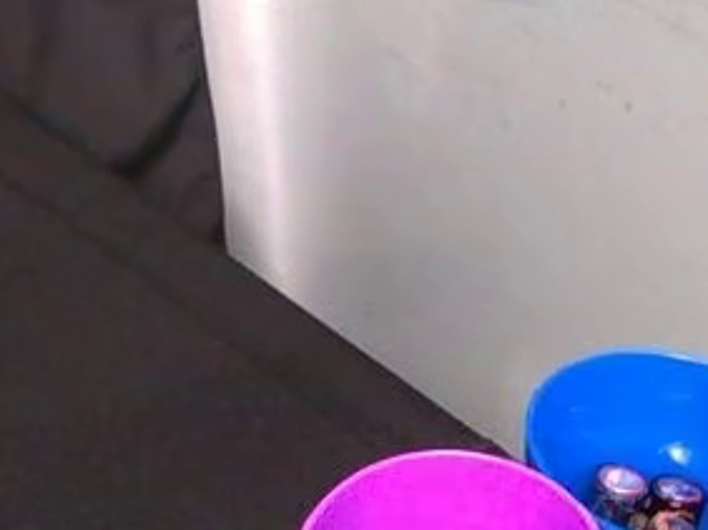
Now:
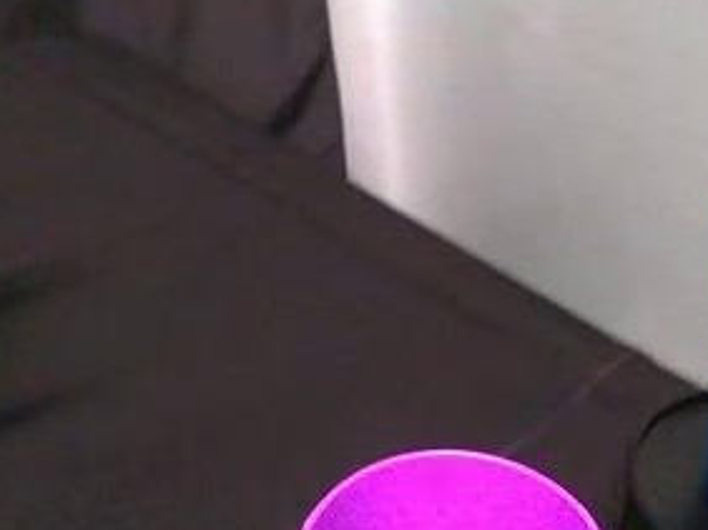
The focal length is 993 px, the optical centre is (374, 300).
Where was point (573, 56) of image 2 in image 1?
[453, 96]
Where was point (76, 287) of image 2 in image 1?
out of view
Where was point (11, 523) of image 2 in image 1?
out of view
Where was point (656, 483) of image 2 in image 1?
out of view
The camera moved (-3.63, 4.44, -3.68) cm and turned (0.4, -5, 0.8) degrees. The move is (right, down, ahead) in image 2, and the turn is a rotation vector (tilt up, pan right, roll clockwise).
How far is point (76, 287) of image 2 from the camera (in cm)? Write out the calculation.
Match in image 1: out of view, so can't triangulate
Estimated depth ~ 53.4 cm
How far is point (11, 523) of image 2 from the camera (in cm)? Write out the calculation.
Match in image 1: out of view, so can't triangulate
Estimated depth ~ 39.9 cm
